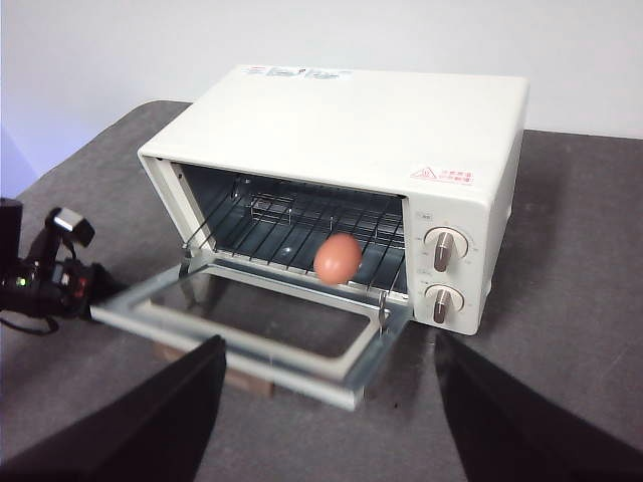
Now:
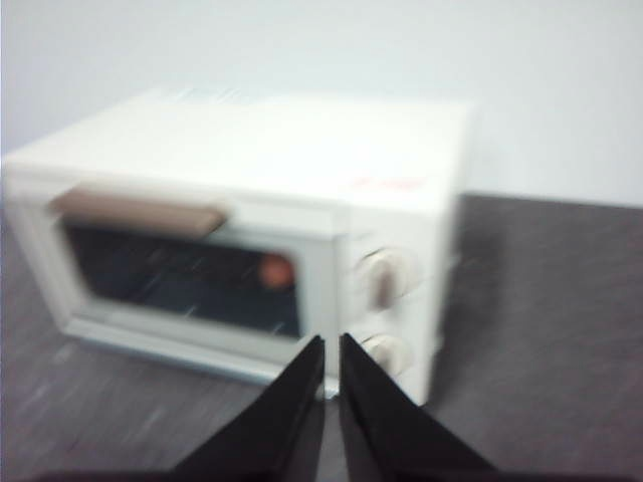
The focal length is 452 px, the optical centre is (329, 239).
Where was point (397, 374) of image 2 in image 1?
[454, 311]
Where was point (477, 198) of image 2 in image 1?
[542, 135]
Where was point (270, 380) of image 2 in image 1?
[355, 312]
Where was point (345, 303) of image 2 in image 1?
[413, 261]
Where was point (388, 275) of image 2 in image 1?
[446, 246]
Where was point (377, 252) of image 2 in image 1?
[438, 228]
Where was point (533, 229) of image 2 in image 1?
[595, 170]
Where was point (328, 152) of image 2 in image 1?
[398, 138]
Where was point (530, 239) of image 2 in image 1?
[590, 181]
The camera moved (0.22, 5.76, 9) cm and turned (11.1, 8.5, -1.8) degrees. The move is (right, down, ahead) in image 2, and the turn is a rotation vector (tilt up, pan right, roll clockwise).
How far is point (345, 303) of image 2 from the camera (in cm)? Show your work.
Same point in image 1: (413, 261)
Lens distortion: small
With the camera's turn undone = (413, 261) rotated by (-11.1, -8.5, 1.8) degrees = (344, 351)
Disparity in y = 351 - 303 = 48 px
Pixels from centre = 351 - 239 = 112 px
Depth = (focal length × move down - pixels from centre × move ahead) / disparity = (452 × 5.76 - 112 × 9) / 48 = (2603.52 - 1008) / 48 = 1595.52 / 48 = 33.2 cm
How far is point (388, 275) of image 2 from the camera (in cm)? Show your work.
Same point in image 1: (446, 246)
Lens distortion: small
With the camera's turn undone = (446, 246) rotated by (-11.1, -8.5, 1.8) degrees = (377, 336)
Disparity in y = 336 - 275 = 61 px
Pixels from centre = 336 - 239 = 97 px
Depth = (focal length × move down - pixels from centre × move ahead) / disparity = (452 × 5.76 - 97 × 9) / 61 = (2603.52 - 873) / 61 = 1730.52 / 61 = 28.4 cm
